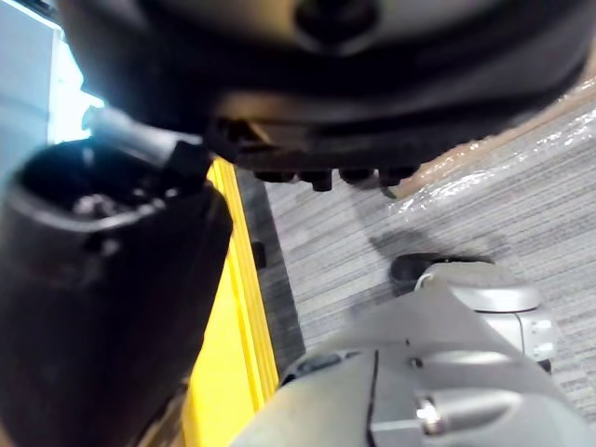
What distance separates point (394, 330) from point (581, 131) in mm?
632

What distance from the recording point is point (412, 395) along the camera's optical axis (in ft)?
0.259

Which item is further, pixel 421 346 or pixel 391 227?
pixel 391 227

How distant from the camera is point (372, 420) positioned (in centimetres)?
7.0

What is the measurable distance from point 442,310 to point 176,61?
174mm

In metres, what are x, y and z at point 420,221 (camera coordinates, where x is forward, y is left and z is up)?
(0.594, -0.243, 0.019)

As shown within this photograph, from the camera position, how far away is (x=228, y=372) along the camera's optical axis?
19.44 inches

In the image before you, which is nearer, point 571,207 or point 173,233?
point 173,233

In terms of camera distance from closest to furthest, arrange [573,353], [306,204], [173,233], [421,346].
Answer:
[173,233], [421,346], [573,353], [306,204]

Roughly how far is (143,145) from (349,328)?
0.114 m

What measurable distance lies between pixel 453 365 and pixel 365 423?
1.74 inches

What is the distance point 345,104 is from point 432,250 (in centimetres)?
58.8

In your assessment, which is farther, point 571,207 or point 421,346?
point 571,207

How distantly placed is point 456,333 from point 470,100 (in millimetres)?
108

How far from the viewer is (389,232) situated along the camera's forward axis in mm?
619

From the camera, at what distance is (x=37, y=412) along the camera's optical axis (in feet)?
0.138

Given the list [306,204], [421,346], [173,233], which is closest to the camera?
[173,233]

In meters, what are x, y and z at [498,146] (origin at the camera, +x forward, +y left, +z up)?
(0.551, -0.378, 0.163)

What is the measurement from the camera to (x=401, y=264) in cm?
59.1

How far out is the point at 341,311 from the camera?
64.6cm

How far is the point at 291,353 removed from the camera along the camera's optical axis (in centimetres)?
67.9

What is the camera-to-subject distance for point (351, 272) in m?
0.645

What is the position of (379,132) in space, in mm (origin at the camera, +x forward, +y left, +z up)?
(62, -16, 21)
